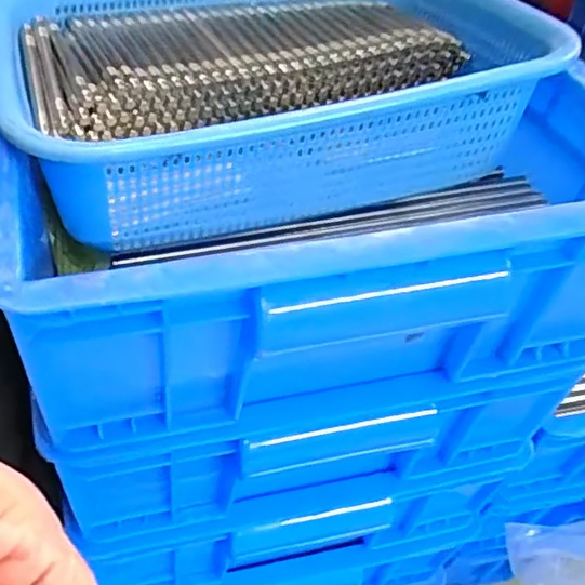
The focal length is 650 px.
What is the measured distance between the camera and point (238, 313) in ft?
0.83

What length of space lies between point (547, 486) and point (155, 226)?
40.6cm

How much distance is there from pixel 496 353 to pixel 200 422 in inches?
6.32

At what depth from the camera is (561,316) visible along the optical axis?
348 millimetres

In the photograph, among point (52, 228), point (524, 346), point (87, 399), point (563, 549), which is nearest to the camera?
point (87, 399)

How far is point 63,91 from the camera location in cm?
33.5

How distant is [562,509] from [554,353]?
0.29 m

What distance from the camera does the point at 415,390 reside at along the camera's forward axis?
13.77 inches

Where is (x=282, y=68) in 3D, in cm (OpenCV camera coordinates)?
(-0.8, -12.6, 37.6)

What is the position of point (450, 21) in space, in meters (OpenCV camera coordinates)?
(0.093, -0.165, 0.426)

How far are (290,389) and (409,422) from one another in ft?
0.26

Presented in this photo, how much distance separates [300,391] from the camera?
12.73 inches

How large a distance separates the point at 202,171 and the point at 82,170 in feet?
0.17

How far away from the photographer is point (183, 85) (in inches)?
13.91

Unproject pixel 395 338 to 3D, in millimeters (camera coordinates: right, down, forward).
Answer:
(48, 23, 321)

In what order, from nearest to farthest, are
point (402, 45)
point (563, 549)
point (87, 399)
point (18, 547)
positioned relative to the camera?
point (18, 547)
point (87, 399)
point (402, 45)
point (563, 549)

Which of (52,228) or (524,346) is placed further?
(524,346)

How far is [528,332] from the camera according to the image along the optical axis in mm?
348

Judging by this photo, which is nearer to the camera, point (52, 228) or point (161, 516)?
point (52, 228)

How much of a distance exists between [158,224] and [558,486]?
414mm

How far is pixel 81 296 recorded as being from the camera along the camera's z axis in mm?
216

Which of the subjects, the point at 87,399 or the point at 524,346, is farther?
the point at 524,346

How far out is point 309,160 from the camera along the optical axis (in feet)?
1.02
